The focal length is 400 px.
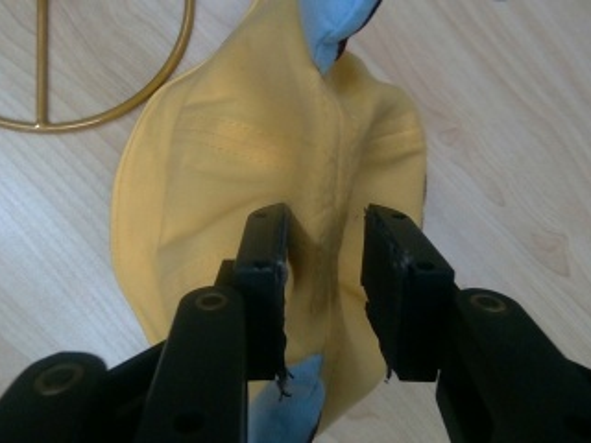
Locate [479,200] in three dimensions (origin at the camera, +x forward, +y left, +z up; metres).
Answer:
(0.264, -0.120, 0.014)

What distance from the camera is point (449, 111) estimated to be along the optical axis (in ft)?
0.86

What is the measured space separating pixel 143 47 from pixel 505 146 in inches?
9.27

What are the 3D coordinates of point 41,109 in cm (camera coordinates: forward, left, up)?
(21.3, 13.8, 6.1)

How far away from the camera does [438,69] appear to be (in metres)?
0.26

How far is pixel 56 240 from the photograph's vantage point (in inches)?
8.45

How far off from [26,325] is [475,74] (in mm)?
309

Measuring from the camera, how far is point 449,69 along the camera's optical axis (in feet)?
0.86

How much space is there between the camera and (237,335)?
0.06 m

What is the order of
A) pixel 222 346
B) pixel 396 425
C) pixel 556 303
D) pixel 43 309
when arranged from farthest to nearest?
pixel 556 303, pixel 396 425, pixel 43 309, pixel 222 346

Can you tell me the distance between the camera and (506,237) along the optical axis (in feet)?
0.88

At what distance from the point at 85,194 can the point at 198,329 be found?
0.19m

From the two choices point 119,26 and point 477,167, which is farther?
point 477,167

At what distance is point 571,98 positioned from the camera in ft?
0.92

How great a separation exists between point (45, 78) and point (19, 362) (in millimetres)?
154

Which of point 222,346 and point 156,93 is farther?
point 156,93

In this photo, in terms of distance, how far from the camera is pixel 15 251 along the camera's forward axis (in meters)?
0.21

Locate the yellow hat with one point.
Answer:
[265,139]
